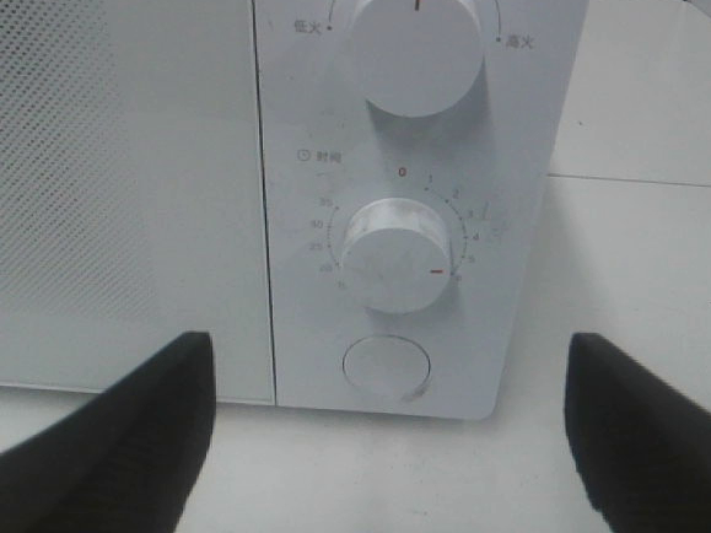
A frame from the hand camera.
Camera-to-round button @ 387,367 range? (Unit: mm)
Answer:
Around 251mm.
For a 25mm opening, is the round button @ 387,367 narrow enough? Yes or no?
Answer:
No.
